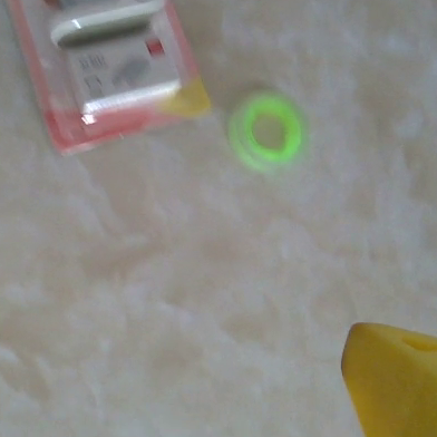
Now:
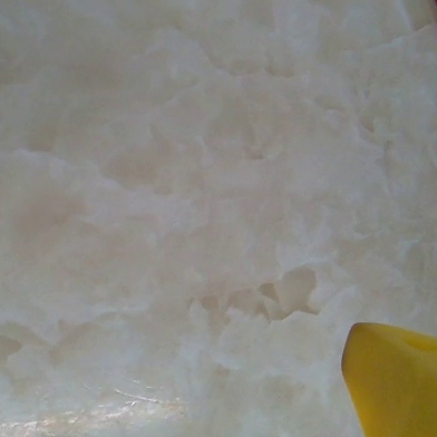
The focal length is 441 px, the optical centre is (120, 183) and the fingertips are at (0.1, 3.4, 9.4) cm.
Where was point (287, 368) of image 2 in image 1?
out of view
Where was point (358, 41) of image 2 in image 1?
out of view
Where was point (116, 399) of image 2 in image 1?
out of view
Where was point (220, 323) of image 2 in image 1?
out of view
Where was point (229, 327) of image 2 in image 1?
out of view
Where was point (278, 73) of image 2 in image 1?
[380, 256]
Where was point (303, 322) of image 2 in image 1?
out of view
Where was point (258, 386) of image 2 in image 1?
out of view
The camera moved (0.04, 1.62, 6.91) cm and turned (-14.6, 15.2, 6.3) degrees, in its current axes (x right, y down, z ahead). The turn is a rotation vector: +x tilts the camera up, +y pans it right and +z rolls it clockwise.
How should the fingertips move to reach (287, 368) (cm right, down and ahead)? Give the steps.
Same point in image 1: out of view, so can't triangulate
Depth ≈ 23.3 cm
Right of the camera = (x - centre x) × depth / focal length = (287 - 120) × 23.3 / 441 = 8.8 cm
Down from the camera = (y - centre y) × depth / focal length = (368 - 183) × 23.3 / 441 = 9.8 cm
Offset = (right, down, depth) - fingertips = (8.8, 9.8, 23.3) - (0.1, 3.4, 9.4) = (8.7, 6.4, 13.9) cm
Would the fingertips close on that exact spot? no
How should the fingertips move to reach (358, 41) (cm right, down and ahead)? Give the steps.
Same point in image 1: out of view, so can't triangulate
Depth ≈ 24.9 cm
Right of the camera ≈ 13.6 cm
Down from the camera ≈ -8.1 cm
Offset = (right, down, depth) - fingertips = (13.6, -8.1, 24.9) - (0.1, 3.4, 9.4) = (13.5, -11.5, 15.5) cm
Would the fingertips close on that exact spot? no
